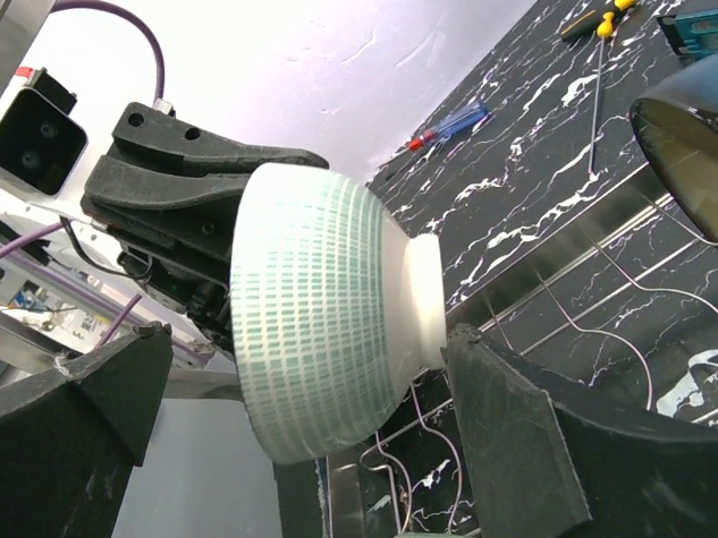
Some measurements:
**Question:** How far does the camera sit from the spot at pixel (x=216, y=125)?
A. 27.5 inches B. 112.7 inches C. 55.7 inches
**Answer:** A.

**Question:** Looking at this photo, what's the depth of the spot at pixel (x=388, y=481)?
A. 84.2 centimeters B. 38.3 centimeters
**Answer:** B.

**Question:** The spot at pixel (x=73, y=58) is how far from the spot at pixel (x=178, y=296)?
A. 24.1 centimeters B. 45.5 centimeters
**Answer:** B.

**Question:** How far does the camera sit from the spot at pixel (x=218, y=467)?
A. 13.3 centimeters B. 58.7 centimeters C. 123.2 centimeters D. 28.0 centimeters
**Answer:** B.

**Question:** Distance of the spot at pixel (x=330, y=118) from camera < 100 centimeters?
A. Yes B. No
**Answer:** A.

